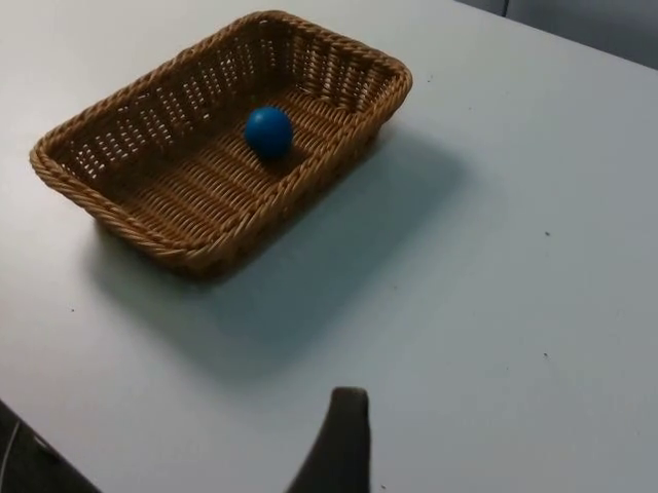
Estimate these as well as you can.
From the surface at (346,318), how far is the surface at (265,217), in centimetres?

9.6 cm

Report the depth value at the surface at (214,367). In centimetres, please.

43.7 cm

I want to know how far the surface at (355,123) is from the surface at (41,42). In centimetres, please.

42.4 cm

